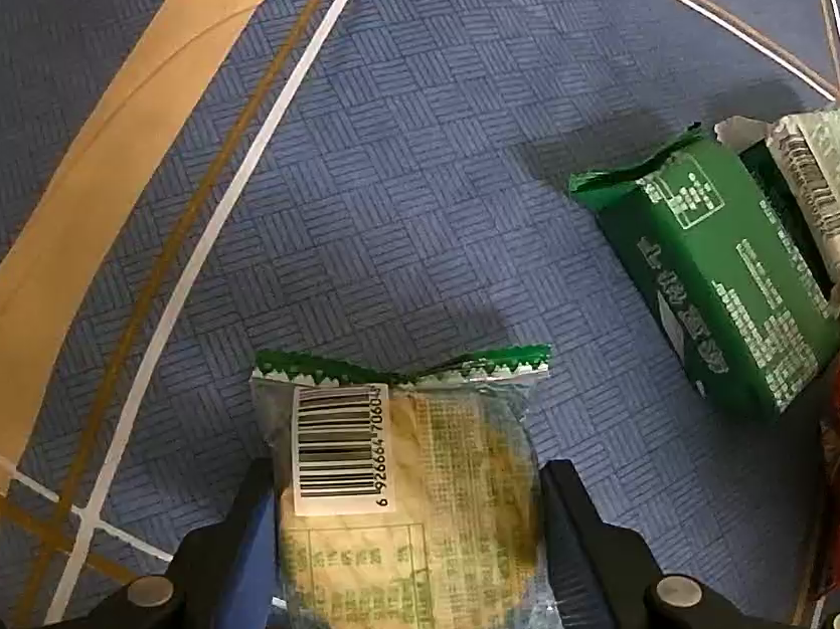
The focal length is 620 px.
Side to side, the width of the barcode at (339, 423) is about 0.6 in.
